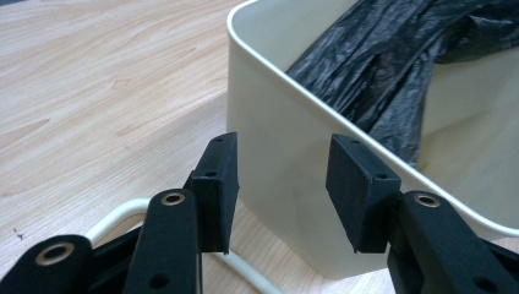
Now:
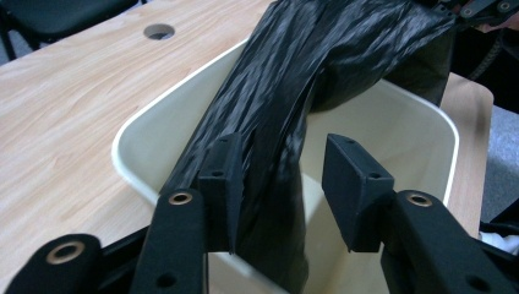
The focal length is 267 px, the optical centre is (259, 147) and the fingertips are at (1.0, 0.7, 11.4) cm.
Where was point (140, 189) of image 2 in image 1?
[261, 59]
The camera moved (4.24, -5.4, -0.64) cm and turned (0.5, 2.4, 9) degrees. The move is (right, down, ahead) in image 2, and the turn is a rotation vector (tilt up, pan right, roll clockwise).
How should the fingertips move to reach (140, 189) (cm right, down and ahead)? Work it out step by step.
Same point in image 1: (261, 59)
Lens distortion: small
Without the rotation = (261, 59) rotated by (-0.5, -2.4, -9) degrees = (236, 63)
Disparity in y = 63 - 189 = -126 px
Pixels from centre = 63 - 147 = -84 px
Depth = (focal length · move down - pixels from centre · move ahead) / disparity = (267 · (-5.4) - (-84) · (-0.64)) / (-126) = (-1441.8 - 53.76) / (-126) = -1495.56 / (-126) = 11.9 cm
Right of the camera = (x - centre x) · depth / focal length = (140 - 259) · 11.9 / 267 = -5.3 cm
Down from the camera = (y - centre y) · depth / focal length = (189 - 147) · 11.9 / 267 = 1.9 cm
Offset = (right, down, depth) - fingertips = (-5.3, 1.9, 11.9) - (1.0, 0.7, 11.4) = (-6.3, 1.2, 0.5) cm
Would the fingertips close on that exact spot? no
